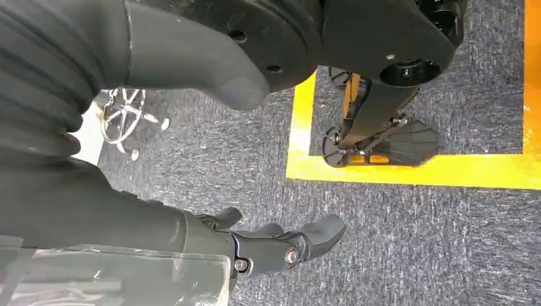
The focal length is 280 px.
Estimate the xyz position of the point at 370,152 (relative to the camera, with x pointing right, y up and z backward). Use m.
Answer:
(0.224, 0.007, -0.616)

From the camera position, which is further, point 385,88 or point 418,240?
point 418,240

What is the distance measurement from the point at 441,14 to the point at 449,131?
1.393 ft

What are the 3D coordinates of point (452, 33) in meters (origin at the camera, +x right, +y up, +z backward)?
(0.145, 0.097, -0.217)

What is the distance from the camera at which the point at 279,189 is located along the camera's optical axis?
0.770m

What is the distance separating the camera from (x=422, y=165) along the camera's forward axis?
578 millimetres

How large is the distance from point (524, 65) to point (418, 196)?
31.1 cm

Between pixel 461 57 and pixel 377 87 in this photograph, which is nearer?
pixel 377 87

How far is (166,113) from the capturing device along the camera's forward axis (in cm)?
113.7

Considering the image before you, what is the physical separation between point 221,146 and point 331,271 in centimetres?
51.7

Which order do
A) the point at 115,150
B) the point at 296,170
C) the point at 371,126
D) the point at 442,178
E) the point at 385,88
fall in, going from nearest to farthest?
1. the point at 385,88
2. the point at 371,126
3. the point at 442,178
4. the point at 296,170
5. the point at 115,150

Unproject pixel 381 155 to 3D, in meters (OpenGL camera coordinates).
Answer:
(0.246, 0.000, -0.614)

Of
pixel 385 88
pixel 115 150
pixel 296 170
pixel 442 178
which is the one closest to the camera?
pixel 385 88

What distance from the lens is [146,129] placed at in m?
1.186

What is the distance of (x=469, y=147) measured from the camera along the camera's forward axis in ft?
1.772

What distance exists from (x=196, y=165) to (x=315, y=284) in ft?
1.849

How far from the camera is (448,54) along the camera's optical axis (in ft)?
0.724

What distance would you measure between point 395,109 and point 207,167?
709mm

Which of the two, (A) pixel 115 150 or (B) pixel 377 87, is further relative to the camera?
(A) pixel 115 150

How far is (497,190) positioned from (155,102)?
1185mm

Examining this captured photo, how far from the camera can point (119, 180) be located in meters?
1.245

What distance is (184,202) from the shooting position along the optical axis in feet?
3.202

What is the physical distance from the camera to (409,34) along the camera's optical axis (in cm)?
20.0
